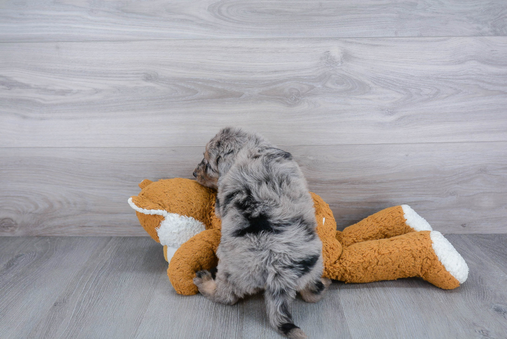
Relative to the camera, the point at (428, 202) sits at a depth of 37.0 inches.
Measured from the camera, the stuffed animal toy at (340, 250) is 31.6 inches away.
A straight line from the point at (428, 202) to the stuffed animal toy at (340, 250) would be 10.0 inches long.
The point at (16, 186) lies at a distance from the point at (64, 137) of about 6.1 inches.
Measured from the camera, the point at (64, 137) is 36.6 inches away.
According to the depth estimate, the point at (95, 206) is 38.2 inches from the camera.
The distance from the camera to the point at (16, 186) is 38.0 inches.
